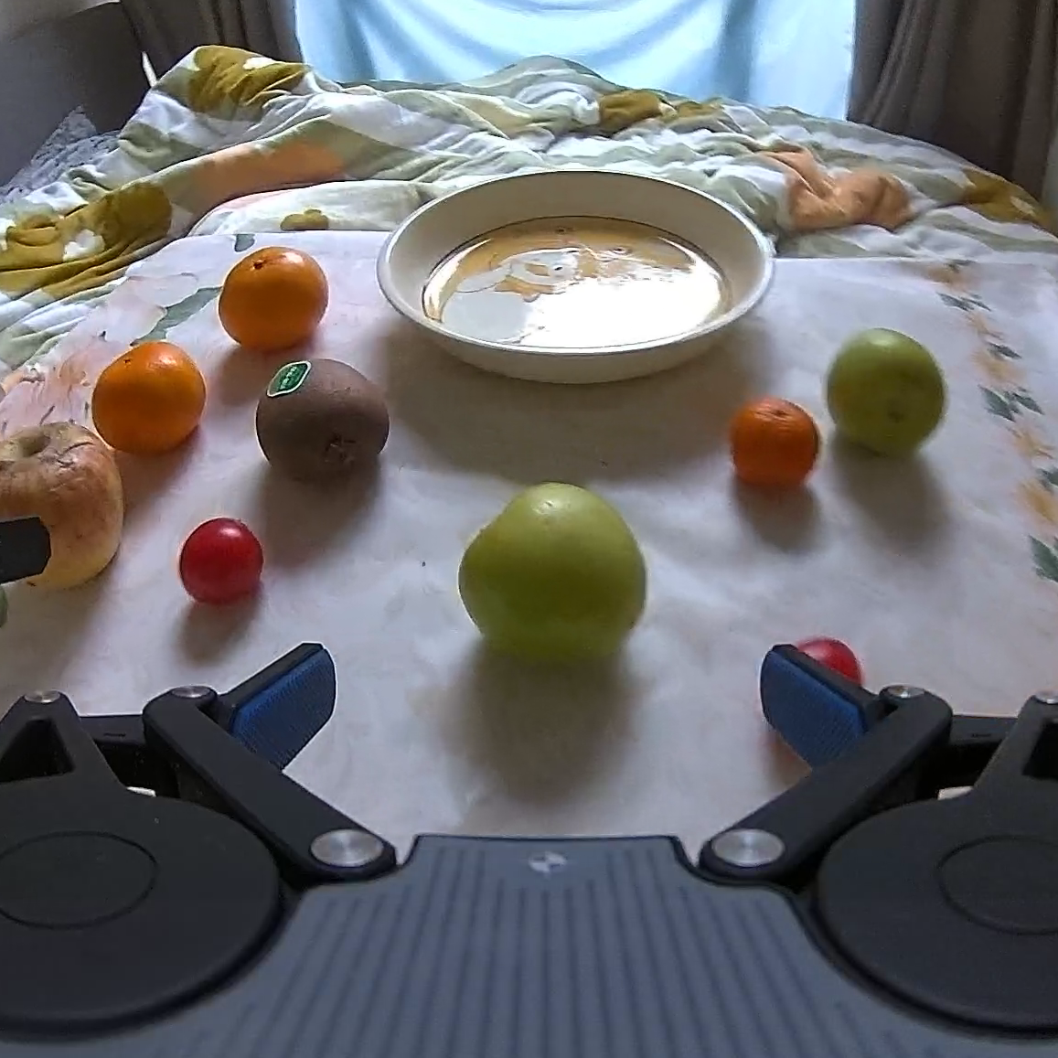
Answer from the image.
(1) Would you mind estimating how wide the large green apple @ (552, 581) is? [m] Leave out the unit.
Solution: 0.055
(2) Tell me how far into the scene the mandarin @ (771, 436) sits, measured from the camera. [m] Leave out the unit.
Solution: 0.243
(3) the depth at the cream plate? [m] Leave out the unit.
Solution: 0.357
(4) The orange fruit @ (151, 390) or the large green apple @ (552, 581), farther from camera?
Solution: orange fruit
